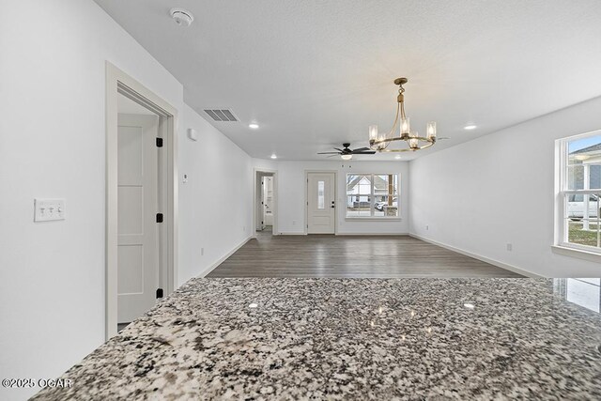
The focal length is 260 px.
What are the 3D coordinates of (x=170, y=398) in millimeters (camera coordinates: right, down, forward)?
(-206, 314, 407)

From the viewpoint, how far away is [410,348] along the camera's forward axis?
0.55 meters

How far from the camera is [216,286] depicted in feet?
3.17

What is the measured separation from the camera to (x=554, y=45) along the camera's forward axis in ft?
6.59

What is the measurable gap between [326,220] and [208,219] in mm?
4863

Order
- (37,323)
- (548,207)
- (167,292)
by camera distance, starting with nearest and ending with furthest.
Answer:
1. (37,323)
2. (167,292)
3. (548,207)

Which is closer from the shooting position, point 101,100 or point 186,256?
point 101,100

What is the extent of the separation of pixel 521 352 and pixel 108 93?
2.35 meters

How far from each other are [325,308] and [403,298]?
277mm

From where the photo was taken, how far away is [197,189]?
3.66m

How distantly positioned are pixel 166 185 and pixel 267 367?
2506 mm

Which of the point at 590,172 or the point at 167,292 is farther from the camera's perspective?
the point at 590,172

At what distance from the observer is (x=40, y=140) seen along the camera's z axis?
1271 mm

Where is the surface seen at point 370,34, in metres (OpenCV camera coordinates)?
(0.51, -1.21, 1.87)

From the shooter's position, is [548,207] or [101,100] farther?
[548,207]

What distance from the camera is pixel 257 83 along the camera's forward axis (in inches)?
105

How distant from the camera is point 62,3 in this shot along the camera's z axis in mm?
1382

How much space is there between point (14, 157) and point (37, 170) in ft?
0.37

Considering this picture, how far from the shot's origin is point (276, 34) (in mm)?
1889

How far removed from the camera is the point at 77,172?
1493 mm

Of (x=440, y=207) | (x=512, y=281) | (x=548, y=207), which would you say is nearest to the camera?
(x=512, y=281)

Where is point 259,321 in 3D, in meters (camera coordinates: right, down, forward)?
(-0.11, 0.32, 0.68)

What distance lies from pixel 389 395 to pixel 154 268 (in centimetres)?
273
